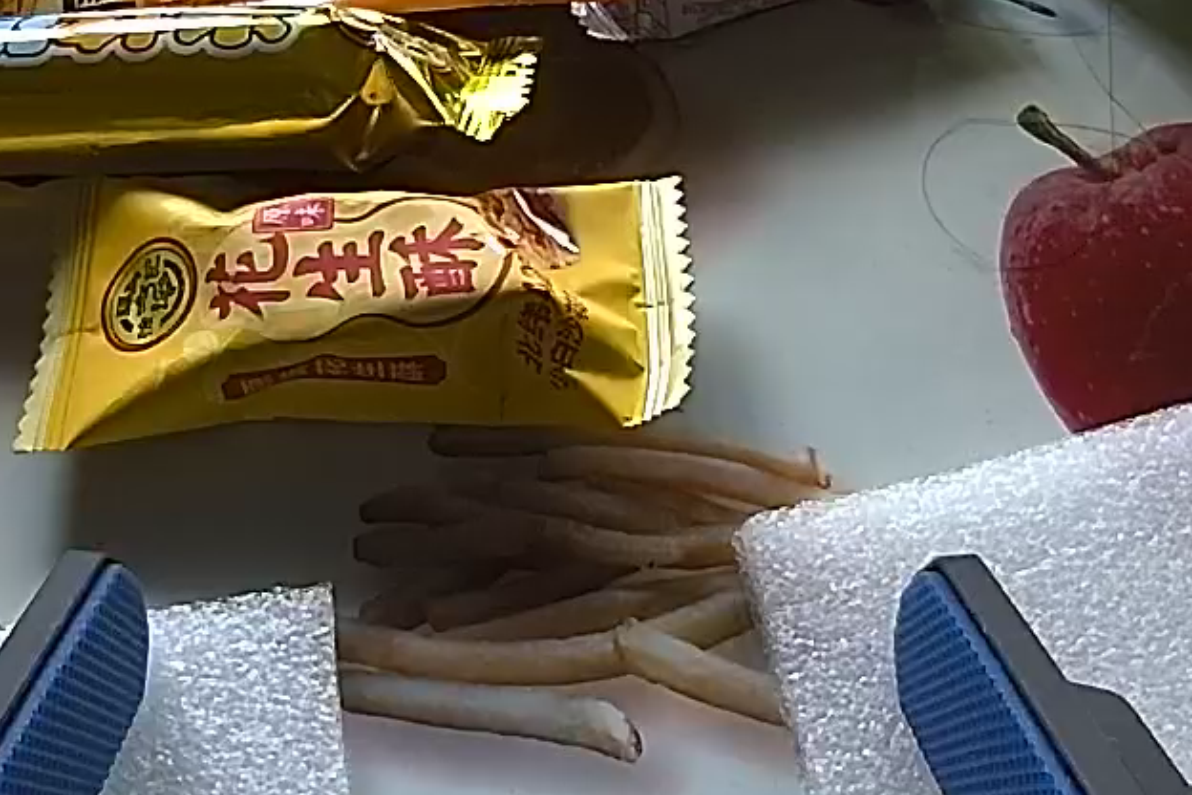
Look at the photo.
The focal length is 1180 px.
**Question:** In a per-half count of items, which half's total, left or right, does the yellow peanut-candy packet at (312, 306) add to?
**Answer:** left

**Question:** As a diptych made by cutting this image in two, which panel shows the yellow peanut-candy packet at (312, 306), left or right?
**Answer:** left

